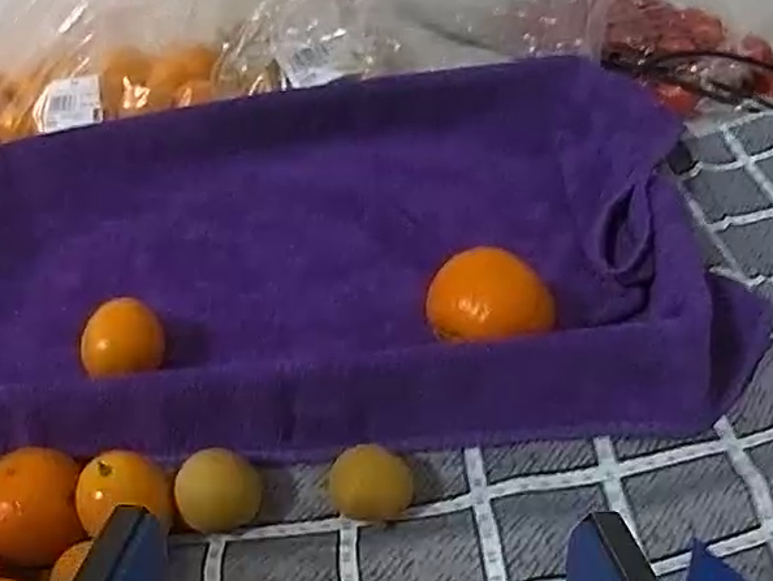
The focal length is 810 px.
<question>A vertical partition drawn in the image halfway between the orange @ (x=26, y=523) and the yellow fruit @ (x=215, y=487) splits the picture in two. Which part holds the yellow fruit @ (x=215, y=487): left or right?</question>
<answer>Right</answer>
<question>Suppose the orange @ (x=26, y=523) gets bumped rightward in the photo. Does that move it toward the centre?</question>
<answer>Yes</answer>
